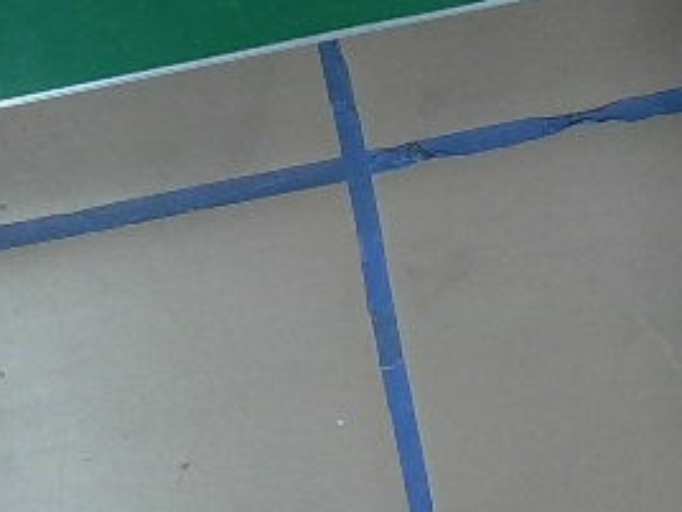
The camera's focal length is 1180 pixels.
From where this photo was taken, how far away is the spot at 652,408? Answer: 509 millimetres.
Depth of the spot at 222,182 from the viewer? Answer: 487 millimetres.
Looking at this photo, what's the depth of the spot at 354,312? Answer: 497 millimetres.
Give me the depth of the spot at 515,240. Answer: 497 millimetres.
